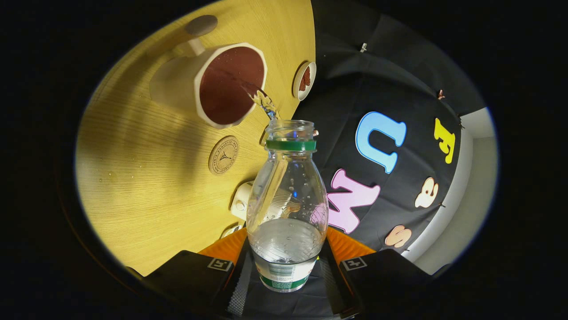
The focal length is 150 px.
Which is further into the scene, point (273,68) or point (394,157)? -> Point (394,157)
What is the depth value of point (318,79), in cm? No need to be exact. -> 69 cm
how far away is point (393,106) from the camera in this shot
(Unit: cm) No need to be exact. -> 62 cm
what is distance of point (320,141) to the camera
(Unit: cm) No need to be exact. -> 69 cm
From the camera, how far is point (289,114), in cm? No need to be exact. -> 64 cm
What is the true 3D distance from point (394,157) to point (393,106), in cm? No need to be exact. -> 36 cm
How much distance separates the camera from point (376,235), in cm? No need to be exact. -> 68 cm
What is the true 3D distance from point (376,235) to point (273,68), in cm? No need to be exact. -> 106 cm
